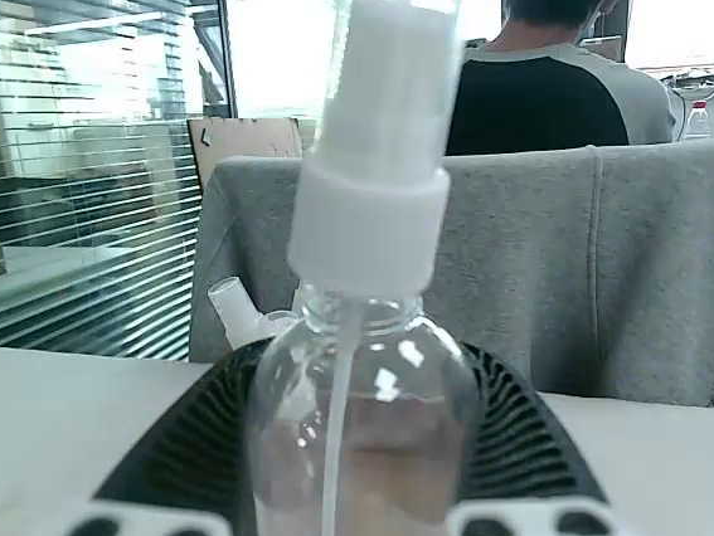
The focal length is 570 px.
Query: How far does the camera sit from the spot at (105, 432)?
1: 45.7 cm
2: 23.2 cm
Result: 1
Query: Depth estimate for the capped bottle at (367, 273), please.
1: 8.6 cm
2: 4.0 cm
Result: 1
Query: Tell me the distance from the camera to the spot at (406, 208).
1: 15.1 cm
2: 8.0 cm
3: 4.2 cm
4: 28.6 cm
Result: 2
Query: Tell me which of the spot at (508, 531) and the spot at (467, 315) is more distant from the lens.
1: the spot at (467, 315)
2: the spot at (508, 531)
Result: 1
Query: How far does the spot at (603, 399) lie from the point of view of this shot?
1: 202.1 cm
2: 74.1 cm
3: 44.9 cm
4: 122.4 cm
Result: 3
